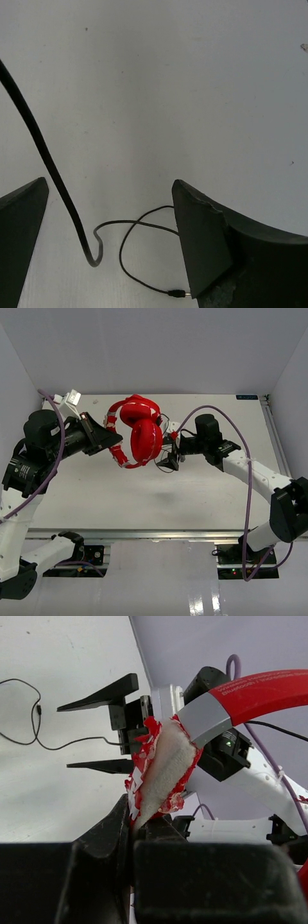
> How much left-right adjustment before the fingers are lined up with the plug at (175, 294)? A rough figure will do.
0.07 m to the right, more or less.
